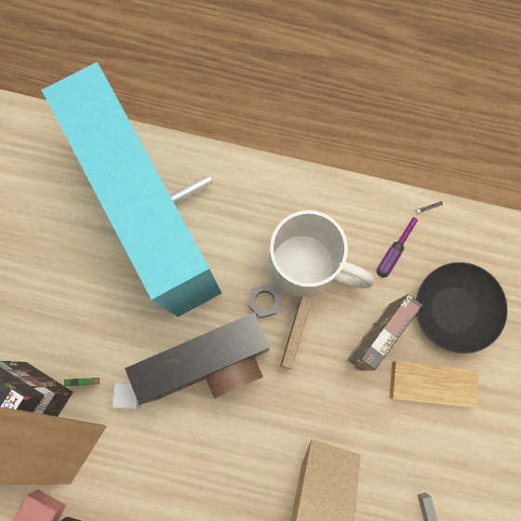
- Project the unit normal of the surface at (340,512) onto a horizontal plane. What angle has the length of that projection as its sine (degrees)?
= 49
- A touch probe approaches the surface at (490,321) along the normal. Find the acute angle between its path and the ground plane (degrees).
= 45
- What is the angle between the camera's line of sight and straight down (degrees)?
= 10
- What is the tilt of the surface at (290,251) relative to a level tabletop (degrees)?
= 0
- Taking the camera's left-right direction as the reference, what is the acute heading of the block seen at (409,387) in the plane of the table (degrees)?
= 6
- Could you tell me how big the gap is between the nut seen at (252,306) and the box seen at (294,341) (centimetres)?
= 2.0
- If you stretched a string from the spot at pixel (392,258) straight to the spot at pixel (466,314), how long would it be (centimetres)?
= 10.1
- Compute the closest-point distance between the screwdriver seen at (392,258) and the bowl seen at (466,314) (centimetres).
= 3.6
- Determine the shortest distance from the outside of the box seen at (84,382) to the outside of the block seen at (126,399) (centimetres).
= 2.0
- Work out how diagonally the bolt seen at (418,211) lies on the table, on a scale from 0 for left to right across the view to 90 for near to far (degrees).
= 20
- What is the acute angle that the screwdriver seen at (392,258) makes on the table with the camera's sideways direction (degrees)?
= 57
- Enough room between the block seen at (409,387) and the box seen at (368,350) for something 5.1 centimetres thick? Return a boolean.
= false
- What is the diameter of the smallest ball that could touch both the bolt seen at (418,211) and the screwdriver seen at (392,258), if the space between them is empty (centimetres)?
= 0.6
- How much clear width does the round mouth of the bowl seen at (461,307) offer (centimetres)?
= 9.3
